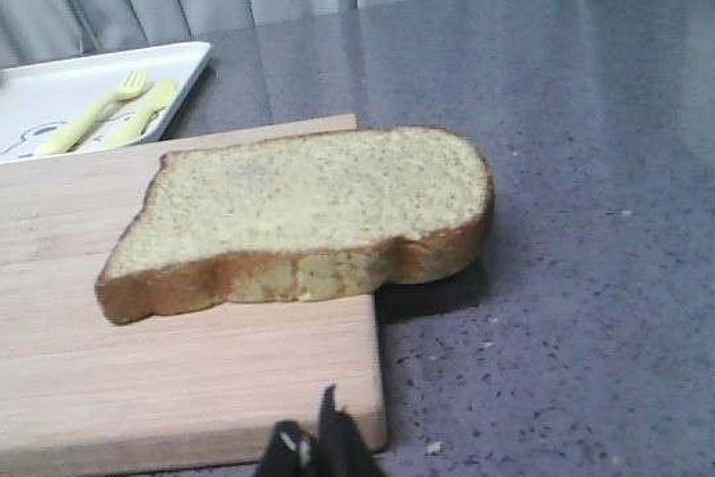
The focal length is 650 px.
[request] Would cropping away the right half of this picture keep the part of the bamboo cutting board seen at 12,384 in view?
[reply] Yes.
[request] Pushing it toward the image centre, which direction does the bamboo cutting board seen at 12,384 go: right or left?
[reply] Right.
